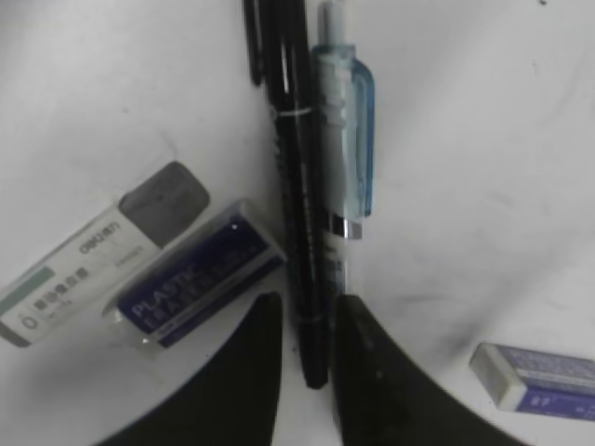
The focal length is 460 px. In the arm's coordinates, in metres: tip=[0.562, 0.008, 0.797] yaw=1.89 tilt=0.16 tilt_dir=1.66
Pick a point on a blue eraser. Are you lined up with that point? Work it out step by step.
Blue eraser: pixel (196, 283)
Spot straight below the gripper: (301, 315)
Offset right in the image ≈ -0.029 m
Offset up in the image ≈ 0.012 m
Image right, in the arm's axes = (cos(yaw), sin(yaw)) = (cos(1.89), sin(1.89)) = (-0.314, 0.949)
Image up, in the arm's axes = (-sin(yaw), cos(yaw)) = (-0.949, -0.314)
Move = offset right * image right + offset up * image up = -0.029 * (-0.314, 0.949) + 0.012 * (-0.949, -0.314) = (-0.002, -0.031) m
Goal = tip + move = (0.562, 0.008) + (-0.002, -0.031) = (0.560, -0.023) m
Length of the move = sqrt((-0.002)^2 + (-0.031)^2) = 0.031 m
Lined up (within 0.02 m)? 0.031 >= 0.02, so no
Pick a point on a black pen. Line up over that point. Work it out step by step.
Black pen: pixel (296, 186)
Spot straight below the gripper: (301, 315)
Offset right in the image ≈ -0.002 m
Offset up in the image ≈ 0.039 m
Image right, in the arm's axes = (cos(yaw), sin(yaw)) = (cos(1.89), sin(1.89)) = (-0.314, 0.949)
Image up, in the arm's axes = (-sin(yaw), cos(yaw)) = (-0.949, -0.314)
Move = offset right * image right + offset up * image up = -0.002 * (-0.314, 0.949) + 0.039 * (-0.949, -0.314) = (-0.036, -0.014) m
Goal = tip + move = (0.562, 0.008) + (-0.036, -0.014) = (0.526, -0.006) m
Length of the move = sqrt((-0.036)^2 + (-0.014)^2) = 0.039 m
Lined up before moving (within 0.02 m)? 0.039 >= 0.02, so no
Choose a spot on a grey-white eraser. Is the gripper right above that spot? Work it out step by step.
Grey-white eraser: pixel (85, 265)
Spot straight below the gripper: (301, 315)
Offset right in the image ≈ -0.056 m
Offset up in the image ≈ 0.019 m
Image right, in the arm's axes = (cos(yaw), sin(yaw)) = (cos(1.89), sin(1.89)) = (-0.314, 0.949)
Image up, in the arm's axes = (-sin(yaw), cos(yaw)) = (-0.949, -0.314)
Move = offset right * image right + offset up * image up = -0.056 * (-0.314, 0.949) + 0.019 * (-0.949, -0.314) = (0.000, -0.059) m
Goal = tip + move = (0.562, 0.008) + (0.000, -0.059) = (0.562, -0.051) m
Length of the move = sqrt(0.000^2 + (-0.059)^2) = 0.059 m
Lined up (within 0.02 m)? 0.059 >= 0.02, so no
